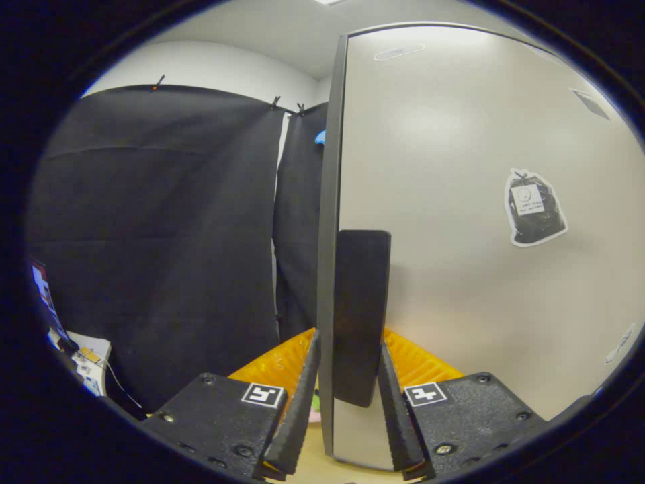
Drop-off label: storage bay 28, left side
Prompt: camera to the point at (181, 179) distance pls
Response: Roughly 0.751 meters.

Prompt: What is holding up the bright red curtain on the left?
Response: The curtain is black; clips hold it.

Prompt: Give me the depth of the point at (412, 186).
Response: Roughly 0.117 meters.

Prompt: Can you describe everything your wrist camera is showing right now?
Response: A pale panel with a dark edge stands upright in front of me, with a dark rectangular piece on it between my two gripper fingers and a few stickers on its surface. Black fabric hangs on the left, held up by clips near the top of a white wall. Orange-yellow material shows behind my gripper, and some items sit on a white surface at the far left.

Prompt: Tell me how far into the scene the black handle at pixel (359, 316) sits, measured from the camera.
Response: Roughly 0.110 meters.

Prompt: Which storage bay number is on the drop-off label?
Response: Bay 28

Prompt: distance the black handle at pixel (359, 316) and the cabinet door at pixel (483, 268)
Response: Roughly 0.075 meters.

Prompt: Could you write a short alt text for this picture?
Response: A robot gripper reaches around a dark handle-like piece on a pale, stickered panel, with black curtains hanging to the left.

